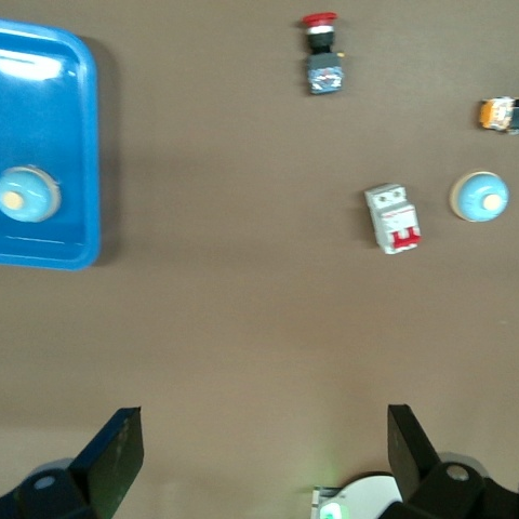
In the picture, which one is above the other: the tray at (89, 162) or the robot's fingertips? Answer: The tray at (89, 162)
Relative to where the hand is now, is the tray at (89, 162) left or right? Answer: Left
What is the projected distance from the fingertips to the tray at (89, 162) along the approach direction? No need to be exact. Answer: 32 cm
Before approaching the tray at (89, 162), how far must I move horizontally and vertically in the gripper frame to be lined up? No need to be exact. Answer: Left 21 cm / up 13 cm
